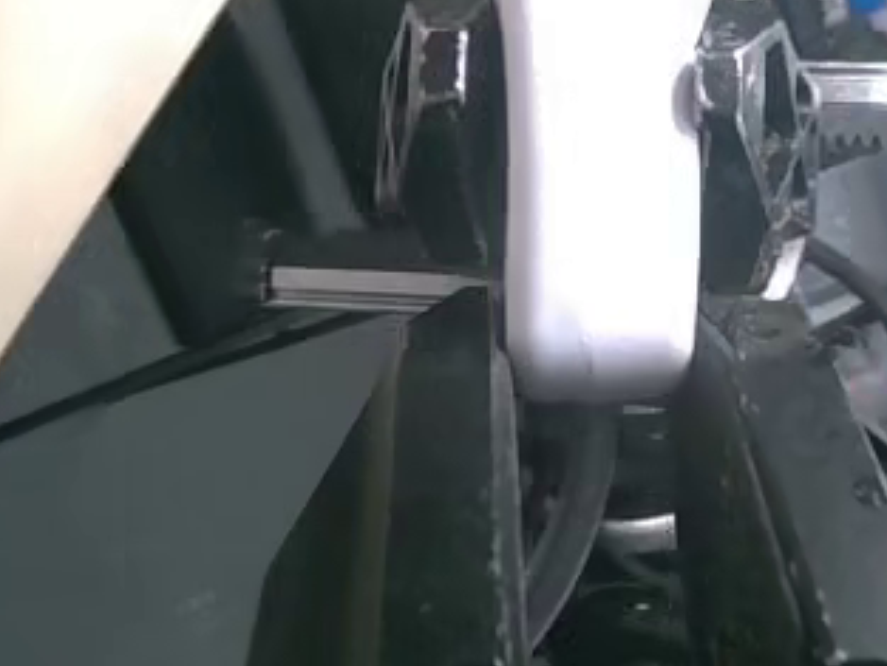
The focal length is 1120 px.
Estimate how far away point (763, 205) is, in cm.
9.6
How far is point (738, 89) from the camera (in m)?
0.09
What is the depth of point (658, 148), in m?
0.08
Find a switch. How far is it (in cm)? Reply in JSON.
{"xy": [588, 43], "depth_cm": 8.4}
